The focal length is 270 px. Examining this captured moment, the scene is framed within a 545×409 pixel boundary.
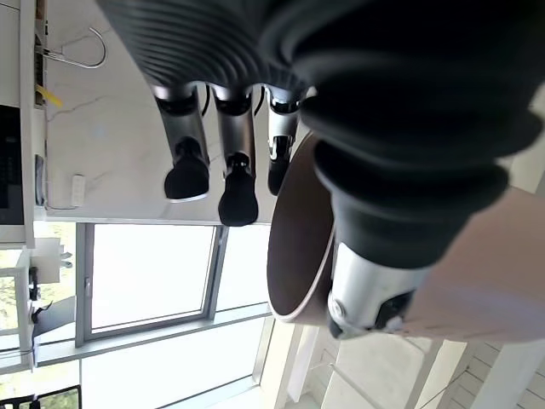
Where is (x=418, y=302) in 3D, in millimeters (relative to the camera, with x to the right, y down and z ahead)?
(59, 34, 107)

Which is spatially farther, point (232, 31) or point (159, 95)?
point (159, 95)

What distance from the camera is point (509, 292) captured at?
111mm

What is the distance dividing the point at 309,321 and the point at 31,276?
193.8cm

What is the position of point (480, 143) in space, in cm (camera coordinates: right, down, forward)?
(3.7, -1.3, 4.7)

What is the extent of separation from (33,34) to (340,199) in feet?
5.29

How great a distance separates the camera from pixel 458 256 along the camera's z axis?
4.10 inches

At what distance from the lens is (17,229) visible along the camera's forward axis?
125.8 centimetres

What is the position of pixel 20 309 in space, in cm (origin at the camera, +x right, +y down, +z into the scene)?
(-135.6, 48.9, 140.3)

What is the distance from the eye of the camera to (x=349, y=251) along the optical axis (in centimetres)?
7.3

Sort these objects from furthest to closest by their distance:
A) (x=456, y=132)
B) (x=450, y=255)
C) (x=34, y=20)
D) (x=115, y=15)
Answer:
(x=34, y=20), (x=450, y=255), (x=115, y=15), (x=456, y=132)

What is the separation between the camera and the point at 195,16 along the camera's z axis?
2.37 inches

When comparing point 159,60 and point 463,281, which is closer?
point 159,60

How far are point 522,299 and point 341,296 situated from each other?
90 mm

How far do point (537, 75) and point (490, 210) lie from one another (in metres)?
0.08

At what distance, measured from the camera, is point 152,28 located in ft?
0.22

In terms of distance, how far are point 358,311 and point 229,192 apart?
0.08 metres

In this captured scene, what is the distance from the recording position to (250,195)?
0.440ft

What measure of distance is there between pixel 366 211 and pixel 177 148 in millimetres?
95

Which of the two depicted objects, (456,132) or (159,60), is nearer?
(456,132)

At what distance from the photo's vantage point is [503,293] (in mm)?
111

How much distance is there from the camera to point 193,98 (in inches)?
4.45

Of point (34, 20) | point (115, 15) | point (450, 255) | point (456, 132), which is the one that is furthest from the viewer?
point (34, 20)
